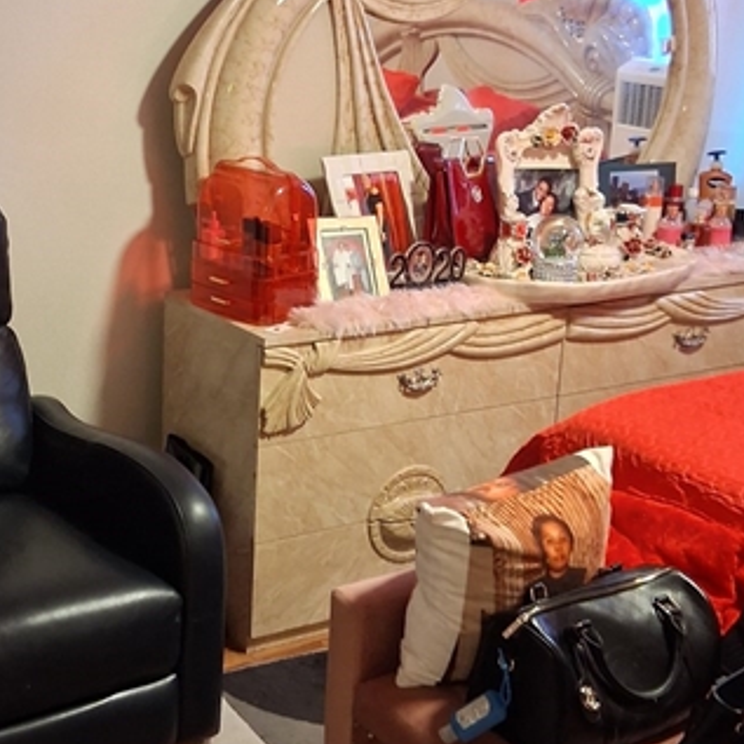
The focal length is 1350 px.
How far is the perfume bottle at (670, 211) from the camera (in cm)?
377.1
